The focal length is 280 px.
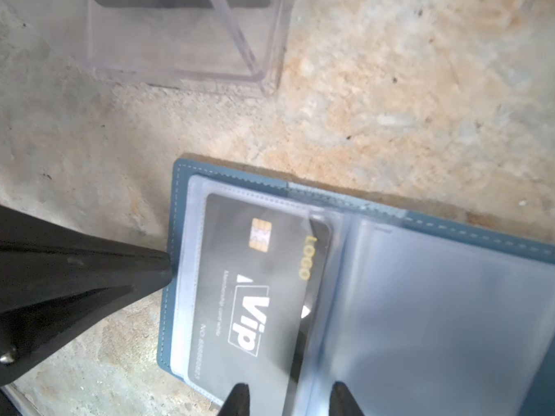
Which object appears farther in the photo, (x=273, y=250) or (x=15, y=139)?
(x=15, y=139)

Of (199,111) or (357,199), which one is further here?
(199,111)

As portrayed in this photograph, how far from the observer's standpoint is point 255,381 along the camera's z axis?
0.108 m

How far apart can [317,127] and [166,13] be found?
0.081m

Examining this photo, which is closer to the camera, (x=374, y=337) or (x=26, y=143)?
(x=374, y=337)

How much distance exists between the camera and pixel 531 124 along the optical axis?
80 millimetres

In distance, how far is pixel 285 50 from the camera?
0.361ft

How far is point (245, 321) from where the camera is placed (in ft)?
0.361

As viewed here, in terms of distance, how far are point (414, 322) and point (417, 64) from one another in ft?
0.254

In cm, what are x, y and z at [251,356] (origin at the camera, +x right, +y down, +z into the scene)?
(-1.1, 5.8, 10.9)

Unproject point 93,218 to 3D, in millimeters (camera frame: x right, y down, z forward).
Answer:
(-109, 7, 166)

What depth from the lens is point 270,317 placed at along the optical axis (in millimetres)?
105

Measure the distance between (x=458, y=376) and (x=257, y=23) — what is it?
13.4cm

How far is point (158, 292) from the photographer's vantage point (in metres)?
0.147

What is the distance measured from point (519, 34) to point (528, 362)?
8.7cm

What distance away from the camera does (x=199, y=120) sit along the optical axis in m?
0.129

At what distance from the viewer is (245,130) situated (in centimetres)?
11.9

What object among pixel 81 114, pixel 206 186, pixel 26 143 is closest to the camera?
pixel 206 186

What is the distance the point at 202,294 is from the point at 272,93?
83mm

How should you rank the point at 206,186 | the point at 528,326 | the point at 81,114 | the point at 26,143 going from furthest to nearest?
the point at 26,143 → the point at 81,114 → the point at 206,186 → the point at 528,326

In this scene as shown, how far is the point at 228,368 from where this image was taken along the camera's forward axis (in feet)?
0.374

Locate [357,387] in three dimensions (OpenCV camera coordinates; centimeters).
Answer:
(2.9, 6.2, 9.4)
